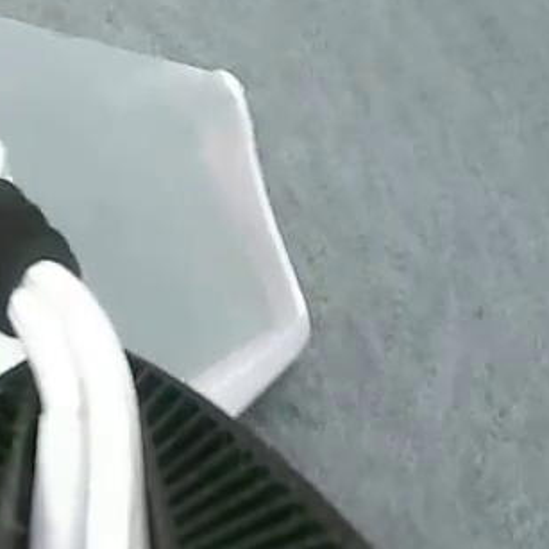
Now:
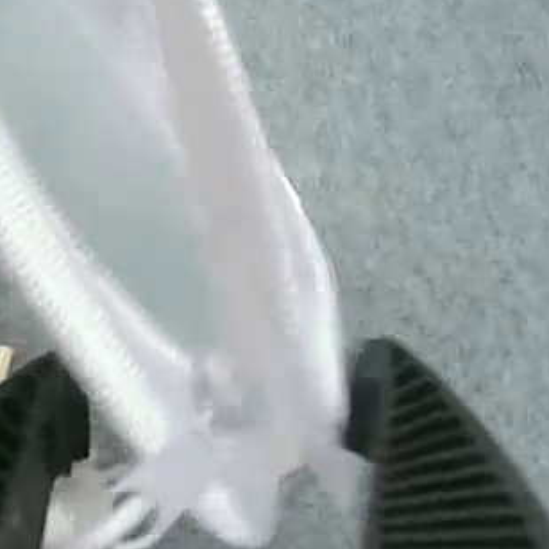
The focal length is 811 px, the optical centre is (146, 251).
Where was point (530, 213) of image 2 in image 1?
[518, 166]
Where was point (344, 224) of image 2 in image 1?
[342, 199]
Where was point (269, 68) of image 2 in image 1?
[260, 81]
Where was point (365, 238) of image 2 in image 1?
[363, 209]
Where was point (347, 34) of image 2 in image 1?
[327, 41]
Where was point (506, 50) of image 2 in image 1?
[479, 28]
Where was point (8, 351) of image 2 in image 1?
hidden
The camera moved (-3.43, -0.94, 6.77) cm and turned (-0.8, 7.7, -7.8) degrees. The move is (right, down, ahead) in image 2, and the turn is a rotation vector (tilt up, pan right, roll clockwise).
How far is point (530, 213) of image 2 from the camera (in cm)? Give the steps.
Same point in image 1: (518, 166)
Lens distortion: small
Corrected for the turn = (518, 166) rotated by (0.8, -7.7, 7.8) degrees = (402, 201)
Shift in x = 402 − 530 = -128 px
Pixels from centre = 402 − 146 = 256 px
Depth = (focal length × move right − pixels from centre × move ahead) / shift = (811 × (-3.43) − 256 × 6.77) / (-128) = (-2781.73 − 1733.12) / (-128) = -4514.85 / (-128) = 35.3 cm
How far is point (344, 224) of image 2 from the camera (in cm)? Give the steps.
Same point in image 1: (342, 199)
Lens distortion: small
Corrected for the turn = (342, 199) rotated by (0.8, -7.7, 7.8) degrees = (236, 208)
Shift in x = 236 − 344 = -108 px
Pixels from centre = 236 − 146 = 90 px
Depth = (focal length × move right − pixels from centre × move ahead) / shift = (811 × (-3.43) − 90 × 6.77) / (-108) = (-2781.73 − 609.3) / (-108) = -3391.03 / (-108) = 31.4 cm
